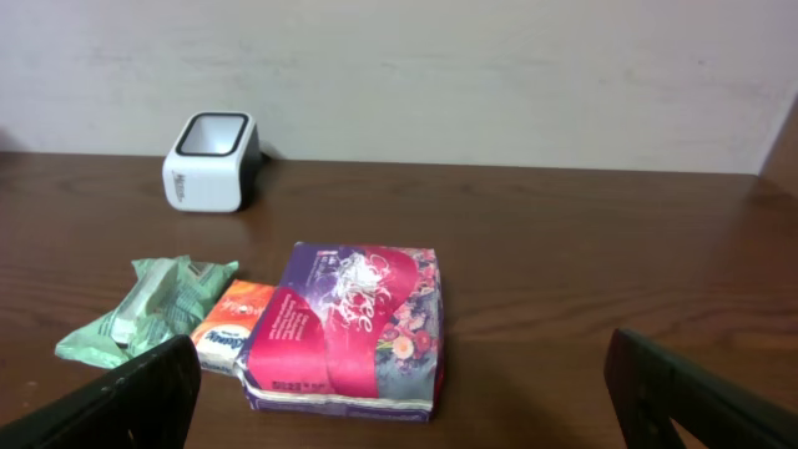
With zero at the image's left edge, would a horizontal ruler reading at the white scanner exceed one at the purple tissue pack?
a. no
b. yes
a
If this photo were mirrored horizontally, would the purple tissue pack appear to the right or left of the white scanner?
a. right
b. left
b
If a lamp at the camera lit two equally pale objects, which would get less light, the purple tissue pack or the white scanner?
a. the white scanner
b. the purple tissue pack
a
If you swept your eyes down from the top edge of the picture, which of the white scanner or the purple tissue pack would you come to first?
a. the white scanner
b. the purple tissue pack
a
